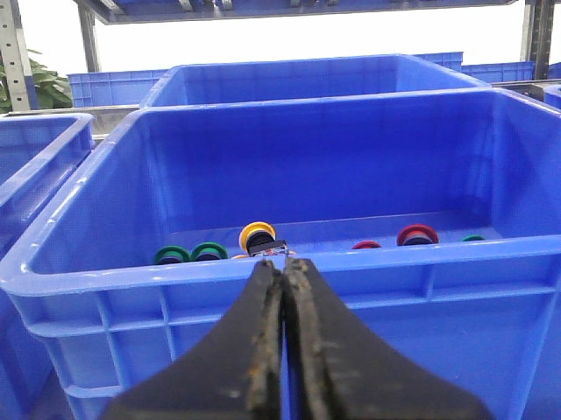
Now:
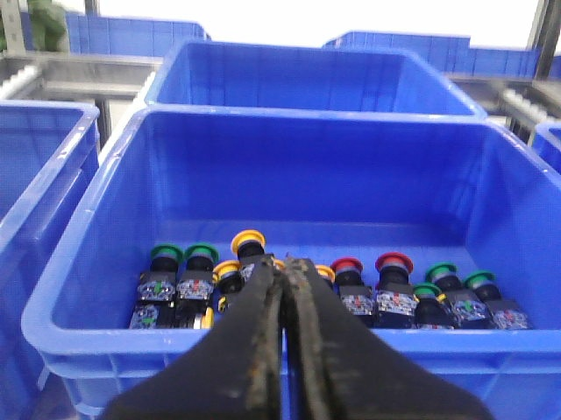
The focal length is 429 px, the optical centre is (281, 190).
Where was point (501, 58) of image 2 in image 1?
[496, 71]
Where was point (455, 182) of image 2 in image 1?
[469, 158]
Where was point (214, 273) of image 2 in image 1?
hidden
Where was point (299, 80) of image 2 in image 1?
[297, 95]
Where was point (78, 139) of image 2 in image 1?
[71, 136]
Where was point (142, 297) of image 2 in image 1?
hidden
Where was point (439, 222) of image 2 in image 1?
[460, 206]
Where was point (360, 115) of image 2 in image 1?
[360, 96]
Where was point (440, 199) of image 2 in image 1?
[456, 179]
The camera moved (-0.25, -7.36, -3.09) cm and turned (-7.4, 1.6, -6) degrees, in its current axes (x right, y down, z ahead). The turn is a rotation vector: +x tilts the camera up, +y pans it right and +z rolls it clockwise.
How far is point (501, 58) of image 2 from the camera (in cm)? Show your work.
Match in image 1: (496, 71)
Lens distortion: small
Corrected for the turn = (496, 71) rotated by (7.4, -1.6, 6) degrees = (504, 35)
Disparity in y = 35 - 58 = -23 px
Pixels from centre = 35 - 190 = -155 px
Depth = (focal length * move down - pixels from centre * move ahead) / disparity = (429 * (-7.36) - (-155) * (-3.09)) / (-23) = (-3157.44 - 478.95) / (-23) = -3636.39 / (-23) = 158.1 cm
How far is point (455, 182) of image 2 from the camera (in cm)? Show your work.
Match in image 1: (469, 158)
Lens distortion: small
Corrected for the turn = (469, 158) rotated by (7.4, -1.6, 6) degrees = (463, 122)
Disparity in y = 122 - 182 = -60 px
Pixels from centre = 122 - 190 = -68 px
Depth = (focal length * move down - pixels from centre * move ahead) / disparity = (429 * (-7.36) - (-68) * (-3.09)) / (-60) = (-3157.44 - 210.12) / (-60) = -3367.56 / (-60) = 56.1 cm
